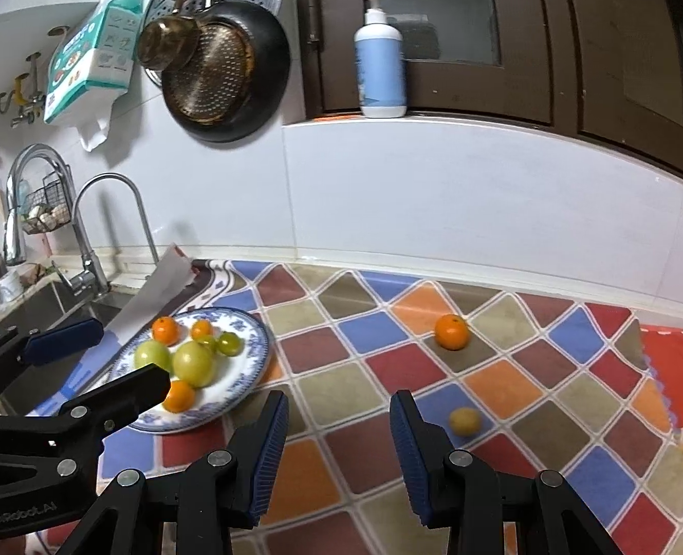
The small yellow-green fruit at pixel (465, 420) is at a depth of 23.3cm.
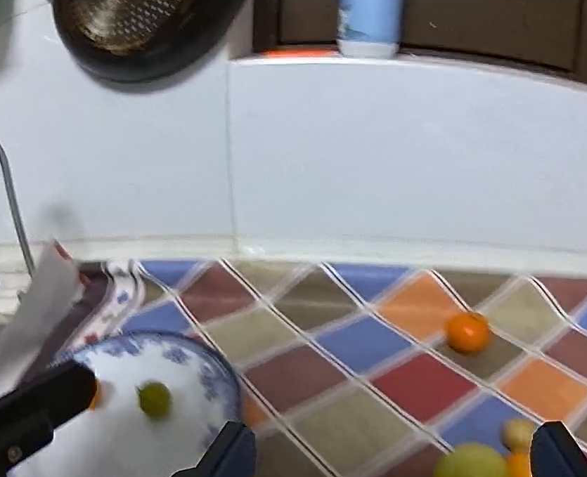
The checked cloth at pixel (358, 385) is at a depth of 33.7cm.
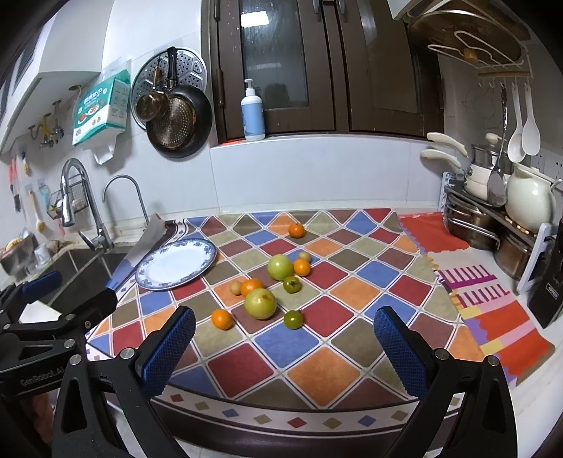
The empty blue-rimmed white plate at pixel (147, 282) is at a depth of 41.0cm.
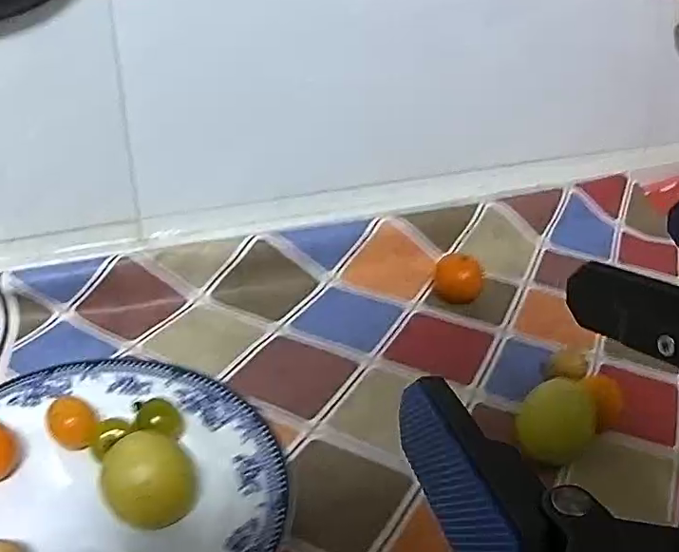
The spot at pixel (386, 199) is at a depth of 52.0cm.
